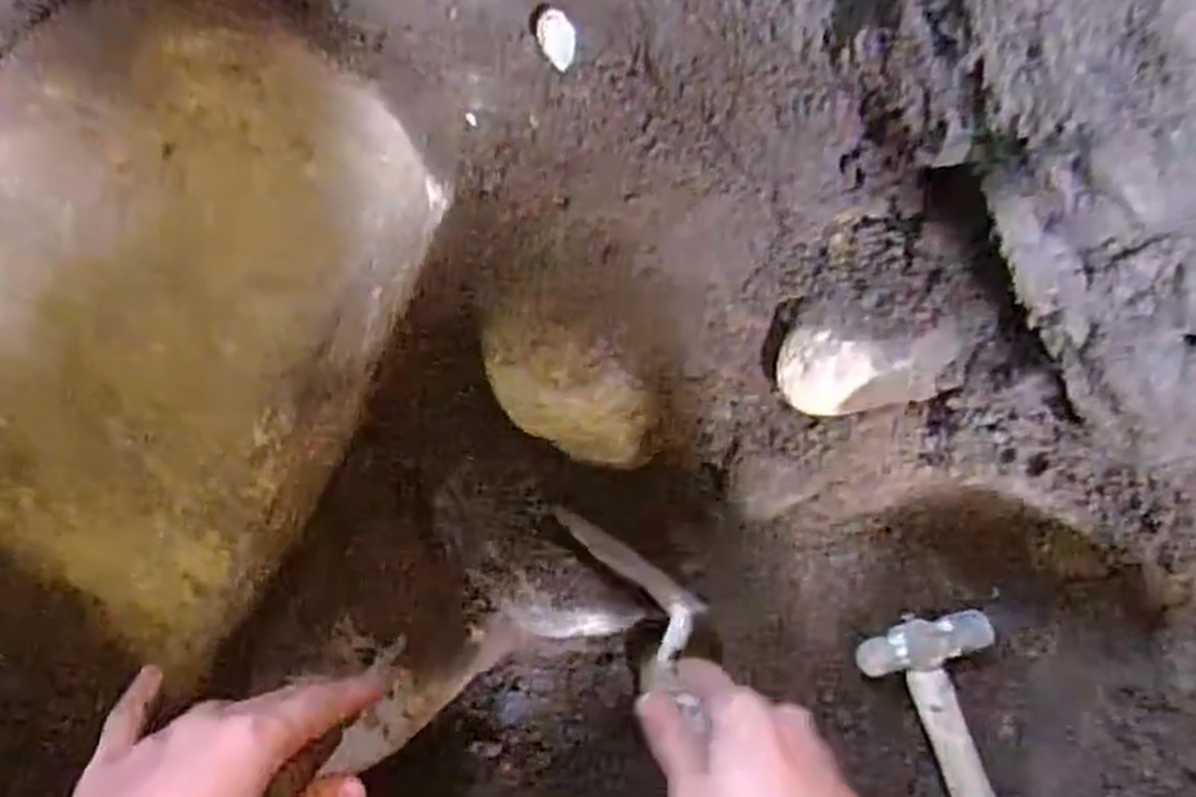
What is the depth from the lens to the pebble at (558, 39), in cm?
52.8
